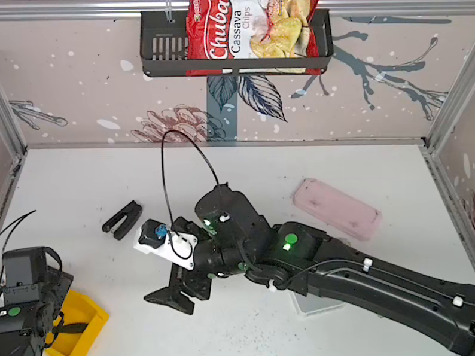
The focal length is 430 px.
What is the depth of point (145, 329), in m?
0.873
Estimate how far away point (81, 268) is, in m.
0.985
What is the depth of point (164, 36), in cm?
96.2
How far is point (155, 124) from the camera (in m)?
1.227
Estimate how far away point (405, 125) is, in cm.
122.1
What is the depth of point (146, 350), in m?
0.862
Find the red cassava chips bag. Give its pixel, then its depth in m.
(224, 22), 0.891 m
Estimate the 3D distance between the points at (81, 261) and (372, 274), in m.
0.695
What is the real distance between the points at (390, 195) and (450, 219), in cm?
14.7
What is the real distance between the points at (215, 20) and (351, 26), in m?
0.345
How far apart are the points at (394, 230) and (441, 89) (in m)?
0.404
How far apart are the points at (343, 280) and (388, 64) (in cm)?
78.6
